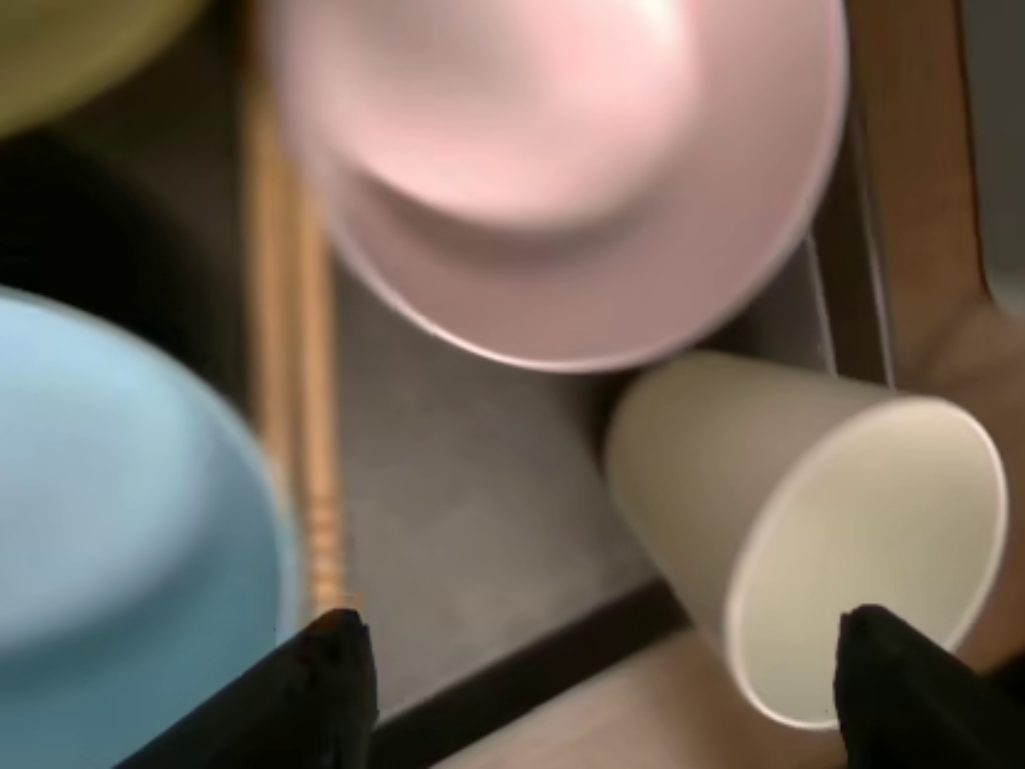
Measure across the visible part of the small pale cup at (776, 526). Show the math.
Real size ≈ 7.3 cm
Edge pixels: (676, 594), (956, 406)
Apparent size = √((956 - 676)² + (594 - 406)²) = 337 px
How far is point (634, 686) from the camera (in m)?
0.264
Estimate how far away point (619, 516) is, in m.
0.244
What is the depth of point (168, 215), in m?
0.173
